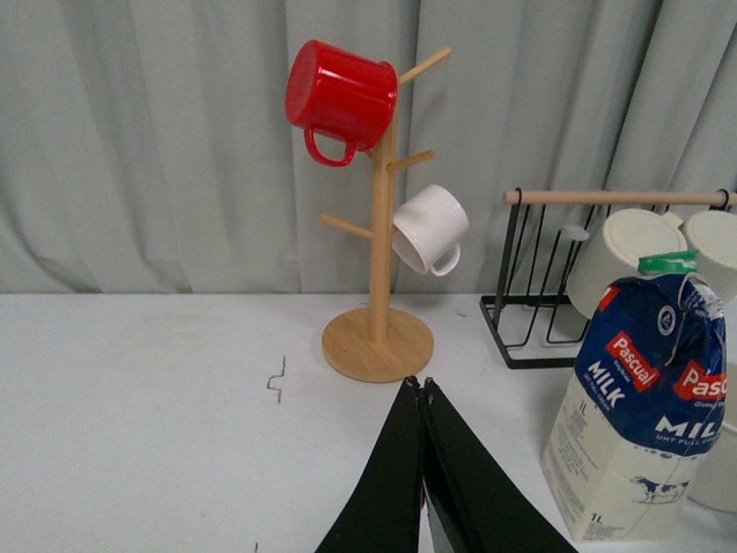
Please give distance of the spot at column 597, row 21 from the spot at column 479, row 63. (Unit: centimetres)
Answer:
11.5 cm.
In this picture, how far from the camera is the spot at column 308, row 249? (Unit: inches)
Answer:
22.4 in.
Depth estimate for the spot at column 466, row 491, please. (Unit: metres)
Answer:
0.067 m.
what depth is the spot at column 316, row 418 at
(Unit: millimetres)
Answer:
437 mm.
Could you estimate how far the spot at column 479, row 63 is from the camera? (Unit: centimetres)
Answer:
45.1 cm.
